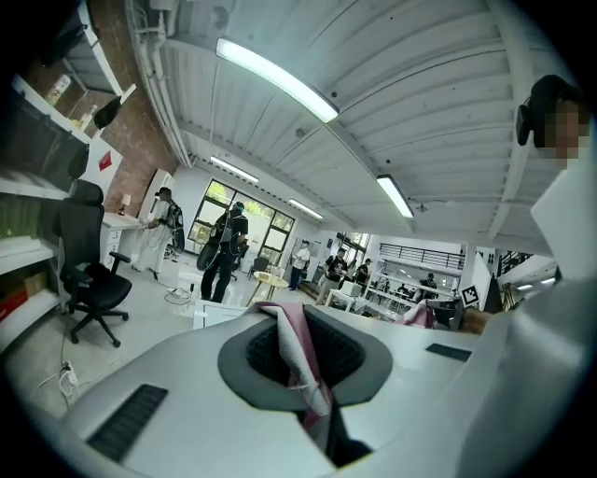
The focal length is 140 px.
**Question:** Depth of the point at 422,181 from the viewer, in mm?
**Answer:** 2036 millimeters.

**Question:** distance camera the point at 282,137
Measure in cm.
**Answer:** 234.1 centimeters.

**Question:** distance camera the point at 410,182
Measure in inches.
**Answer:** It's roughly 87.1 inches from the lens.

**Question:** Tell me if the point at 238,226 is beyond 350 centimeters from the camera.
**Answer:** nope

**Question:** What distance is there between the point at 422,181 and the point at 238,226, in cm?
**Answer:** 334.9 centimeters

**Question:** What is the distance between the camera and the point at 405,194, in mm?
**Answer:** About 2638 millimeters.

